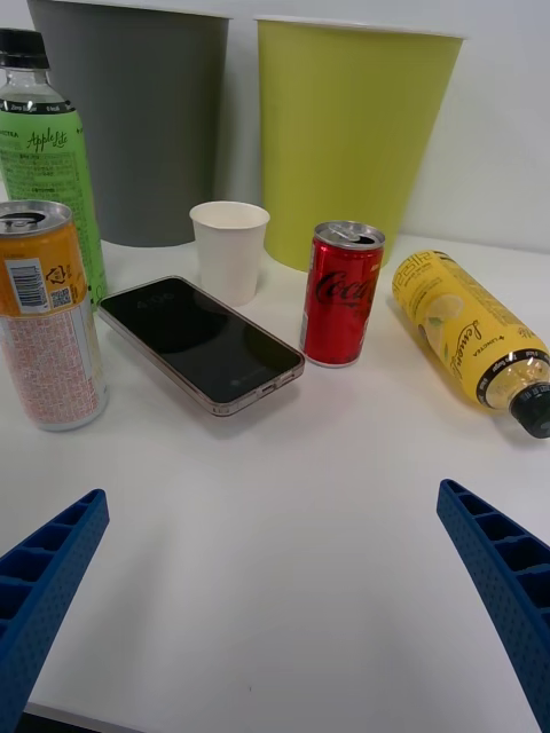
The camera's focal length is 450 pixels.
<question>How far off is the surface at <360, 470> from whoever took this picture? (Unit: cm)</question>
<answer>28.3 cm</answer>
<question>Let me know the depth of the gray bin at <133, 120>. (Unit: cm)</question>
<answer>43.7 cm</answer>
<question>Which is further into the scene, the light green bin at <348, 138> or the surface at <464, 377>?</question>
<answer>The light green bin at <348, 138></answer>
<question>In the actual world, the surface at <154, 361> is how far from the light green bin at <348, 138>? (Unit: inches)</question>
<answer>11.0 in</answer>
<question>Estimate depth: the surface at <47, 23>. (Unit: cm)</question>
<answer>40.0 cm</answer>
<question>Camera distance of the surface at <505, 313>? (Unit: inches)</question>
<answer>13.1 in</answer>
